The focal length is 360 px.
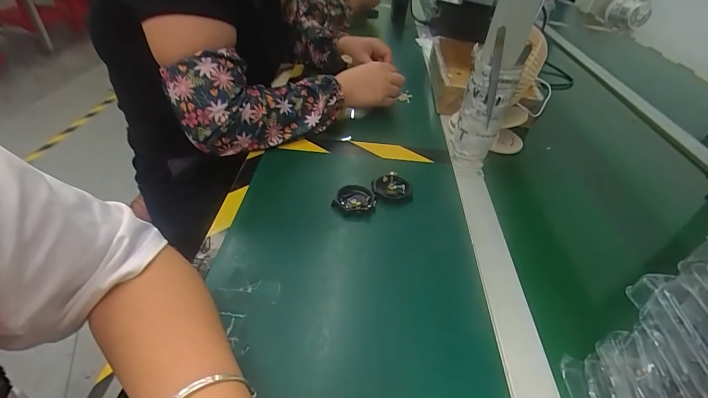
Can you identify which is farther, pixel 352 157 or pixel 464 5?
pixel 464 5

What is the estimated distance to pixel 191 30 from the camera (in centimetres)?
41.9

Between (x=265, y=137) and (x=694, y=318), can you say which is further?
(x=265, y=137)

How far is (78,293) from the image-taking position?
0.803 ft

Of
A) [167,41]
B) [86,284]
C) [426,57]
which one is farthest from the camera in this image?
[426,57]

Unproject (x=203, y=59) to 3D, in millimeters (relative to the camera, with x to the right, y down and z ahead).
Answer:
(-187, -174, 442)

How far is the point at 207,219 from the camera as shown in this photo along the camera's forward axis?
68.9 centimetres

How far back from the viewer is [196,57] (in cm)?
43.9

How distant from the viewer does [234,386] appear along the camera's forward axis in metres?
0.22

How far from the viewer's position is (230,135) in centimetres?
48.8

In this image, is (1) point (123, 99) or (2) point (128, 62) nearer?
(2) point (128, 62)

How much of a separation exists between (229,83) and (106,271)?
0.979 feet

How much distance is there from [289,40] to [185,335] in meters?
0.71

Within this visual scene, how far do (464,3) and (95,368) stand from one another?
1418mm

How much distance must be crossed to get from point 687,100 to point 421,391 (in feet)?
3.57

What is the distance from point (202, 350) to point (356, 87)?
0.48 metres

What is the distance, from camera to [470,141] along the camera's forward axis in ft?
1.61

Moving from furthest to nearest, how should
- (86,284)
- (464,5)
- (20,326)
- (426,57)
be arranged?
(464,5)
(426,57)
(86,284)
(20,326)

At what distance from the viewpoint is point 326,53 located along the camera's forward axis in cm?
73.4

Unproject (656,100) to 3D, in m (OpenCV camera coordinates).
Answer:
(0.854, -0.277, 1.004)

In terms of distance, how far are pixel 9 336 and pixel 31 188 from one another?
9.2cm

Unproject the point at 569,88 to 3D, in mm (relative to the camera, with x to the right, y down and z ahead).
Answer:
(502, -256, 828)

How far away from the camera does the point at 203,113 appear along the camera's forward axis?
0.46 m
